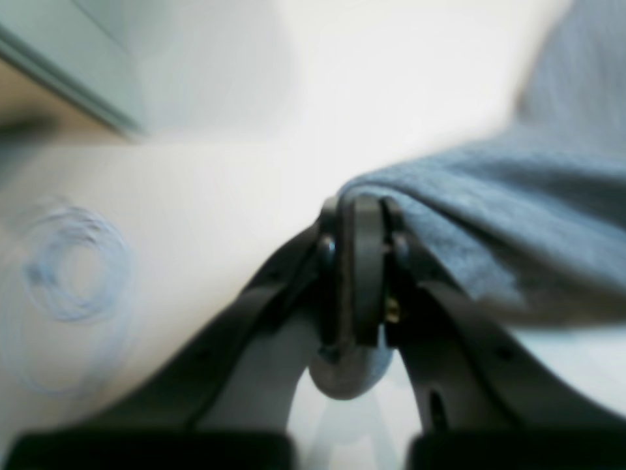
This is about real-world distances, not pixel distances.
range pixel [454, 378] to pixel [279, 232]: 251 mm
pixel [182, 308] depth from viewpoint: 332 mm
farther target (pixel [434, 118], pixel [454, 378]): pixel [434, 118]
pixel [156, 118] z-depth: 400 mm
